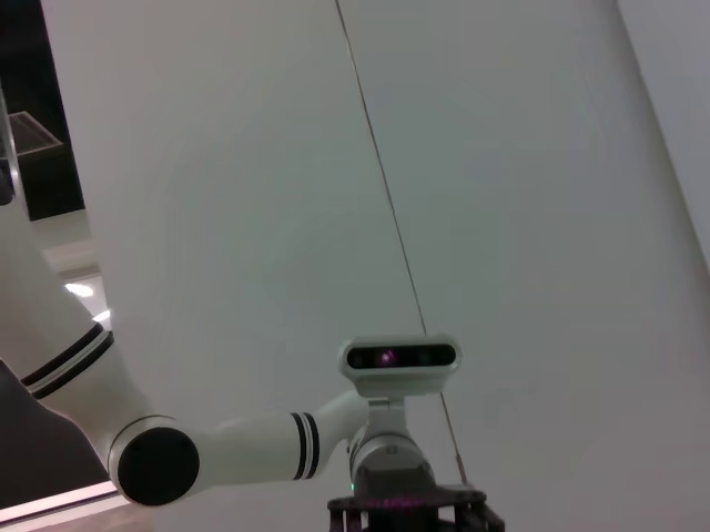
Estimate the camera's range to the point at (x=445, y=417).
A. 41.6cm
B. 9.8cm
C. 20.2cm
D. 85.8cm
D.
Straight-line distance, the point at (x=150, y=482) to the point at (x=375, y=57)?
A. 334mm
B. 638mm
B.
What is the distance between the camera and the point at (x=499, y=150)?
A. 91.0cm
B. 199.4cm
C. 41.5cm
A.
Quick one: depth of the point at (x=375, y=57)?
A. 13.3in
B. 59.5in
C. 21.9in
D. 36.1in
D.
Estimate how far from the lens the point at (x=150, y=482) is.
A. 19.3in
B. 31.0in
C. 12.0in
A.
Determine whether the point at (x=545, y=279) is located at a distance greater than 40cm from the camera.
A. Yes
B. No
A.
